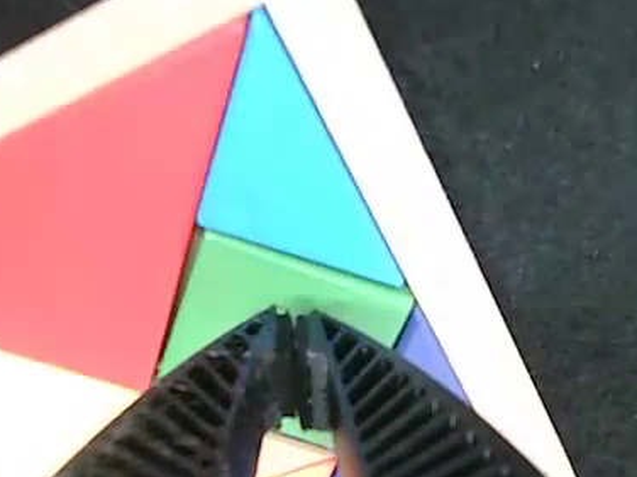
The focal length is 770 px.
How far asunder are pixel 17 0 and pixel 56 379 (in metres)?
0.070

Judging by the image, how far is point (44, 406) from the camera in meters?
0.152

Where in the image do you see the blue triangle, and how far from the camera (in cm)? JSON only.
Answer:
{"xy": [280, 171], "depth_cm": 12.5}

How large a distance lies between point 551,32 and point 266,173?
0.049 meters

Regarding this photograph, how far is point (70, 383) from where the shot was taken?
149mm

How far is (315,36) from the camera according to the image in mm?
115

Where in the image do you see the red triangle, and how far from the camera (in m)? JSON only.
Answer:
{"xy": [66, 213], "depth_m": 0.130}

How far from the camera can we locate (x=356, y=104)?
0.393ft

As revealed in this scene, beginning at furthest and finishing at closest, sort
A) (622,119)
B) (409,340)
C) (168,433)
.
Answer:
1. (409,340)
2. (622,119)
3. (168,433)

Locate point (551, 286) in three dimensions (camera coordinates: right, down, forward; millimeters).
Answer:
(42, 9, 139)

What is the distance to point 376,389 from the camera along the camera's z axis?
0.352 feet

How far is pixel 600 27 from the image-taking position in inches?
4.52

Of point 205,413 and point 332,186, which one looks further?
point 332,186

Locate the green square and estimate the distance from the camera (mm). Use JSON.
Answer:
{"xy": [270, 283], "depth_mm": 136}

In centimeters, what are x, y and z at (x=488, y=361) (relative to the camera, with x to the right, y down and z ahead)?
(3.2, 2.3, 14.4)

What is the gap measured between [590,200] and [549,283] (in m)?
0.018

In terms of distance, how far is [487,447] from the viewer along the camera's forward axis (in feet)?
0.311

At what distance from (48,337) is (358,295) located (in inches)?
2.26

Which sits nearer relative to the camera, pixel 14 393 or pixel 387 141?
pixel 387 141

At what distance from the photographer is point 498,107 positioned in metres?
0.121
